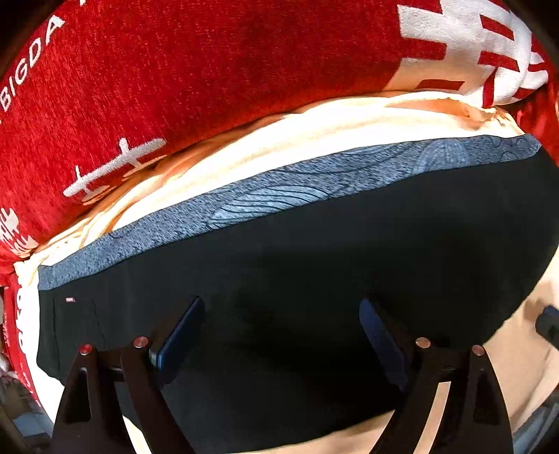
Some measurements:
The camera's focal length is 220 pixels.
is pixel (x=223, y=179) more distant from the lens than pixel (x=330, y=238)
(yes/no)
Yes.
Where along the depth axis is pixel (x=320, y=133), counting from the camera?
That's 14.7 cm.
From this vantage point, how far off is pixel (x=438, y=159)?
Close to 13.4 cm.
From this vantage point, how far off is pixel (x=216, y=298)?
Roughly 13.5 cm from the viewpoint.
What's the depth to pixel (x=178, y=288)?
It's roughly 14.3 cm from the lens.
How far is pixel (x=438, y=159) to pixel (x=330, y=238)?
Roughly 11.7 cm.
